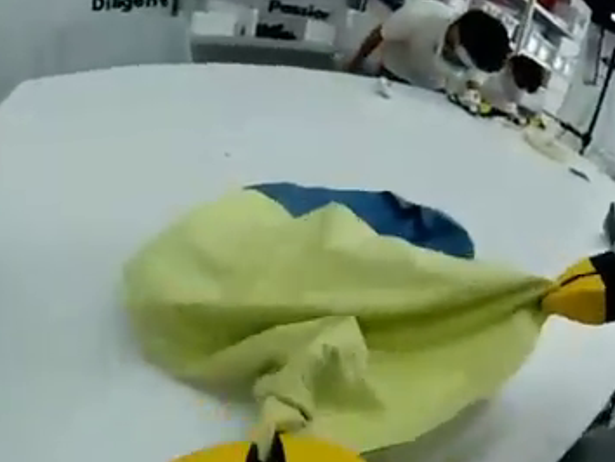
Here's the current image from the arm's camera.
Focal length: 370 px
(1) Is the point at [539, 139] in front of the point at [51, 4], as seen from the camera?
1: No
2: Yes
Solution: 2
(2) Is the point at [99, 91] in front of the point at [19, 386], as seen from the camera?
1: Yes
2: No
Solution: 2
(3) Is the point at [358, 174] in front of the point at [226, 304], as seen from the camera?
1: No
2: Yes
Solution: 1
